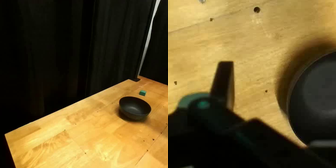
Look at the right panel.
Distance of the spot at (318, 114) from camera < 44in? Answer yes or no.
Yes.

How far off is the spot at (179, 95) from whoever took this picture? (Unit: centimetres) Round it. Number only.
54

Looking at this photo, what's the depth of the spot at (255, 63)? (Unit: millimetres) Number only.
531

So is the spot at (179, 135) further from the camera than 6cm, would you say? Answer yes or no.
Yes.

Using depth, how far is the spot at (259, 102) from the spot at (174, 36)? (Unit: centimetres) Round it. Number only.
18

